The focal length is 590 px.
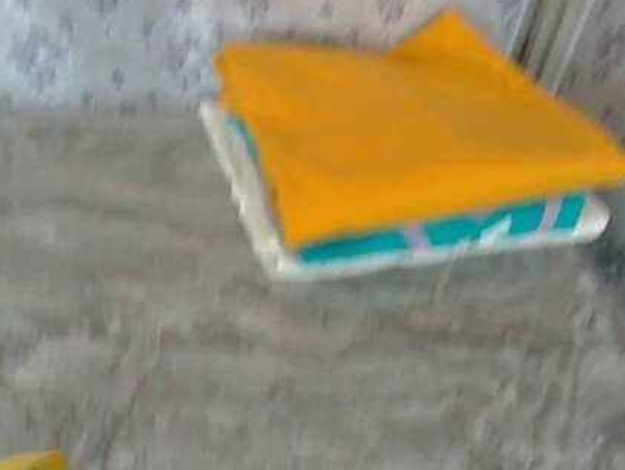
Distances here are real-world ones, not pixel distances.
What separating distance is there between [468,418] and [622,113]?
285 mm

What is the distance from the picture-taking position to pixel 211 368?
0.329 meters

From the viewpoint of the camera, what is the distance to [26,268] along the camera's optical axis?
1.220ft

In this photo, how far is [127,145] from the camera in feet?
1.544

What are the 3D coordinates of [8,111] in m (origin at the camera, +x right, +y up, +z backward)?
(-0.248, 0.101, -0.498)

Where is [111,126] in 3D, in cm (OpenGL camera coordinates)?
(-16.2, 8.7, -48.7)

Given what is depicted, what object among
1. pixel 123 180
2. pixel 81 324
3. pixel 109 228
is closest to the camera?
pixel 81 324

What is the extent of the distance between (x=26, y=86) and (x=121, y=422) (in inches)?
12.94

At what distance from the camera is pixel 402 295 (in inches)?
14.94

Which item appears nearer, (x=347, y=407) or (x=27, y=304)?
(x=347, y=407)

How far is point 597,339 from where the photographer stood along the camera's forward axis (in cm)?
36.6

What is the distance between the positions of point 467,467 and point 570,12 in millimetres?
395

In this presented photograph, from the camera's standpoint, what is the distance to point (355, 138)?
1.245 feet

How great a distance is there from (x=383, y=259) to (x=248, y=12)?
246 millimetres

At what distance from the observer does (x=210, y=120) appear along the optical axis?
1.596 ft

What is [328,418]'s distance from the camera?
1.022 feet

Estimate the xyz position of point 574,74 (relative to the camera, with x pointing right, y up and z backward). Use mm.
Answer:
(234, 143, -506)

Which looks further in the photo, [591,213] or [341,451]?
[591,213]

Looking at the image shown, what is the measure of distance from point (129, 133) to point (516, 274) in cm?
32.0

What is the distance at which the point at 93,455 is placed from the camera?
28.9 centimetres

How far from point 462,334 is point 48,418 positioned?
0.778 feet

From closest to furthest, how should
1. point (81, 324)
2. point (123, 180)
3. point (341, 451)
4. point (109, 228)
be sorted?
1. point (341, 451)
2. point (81, 324)
3. point (109, 228)
4. point (123, 180)

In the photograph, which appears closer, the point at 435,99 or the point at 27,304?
the point at 27,304
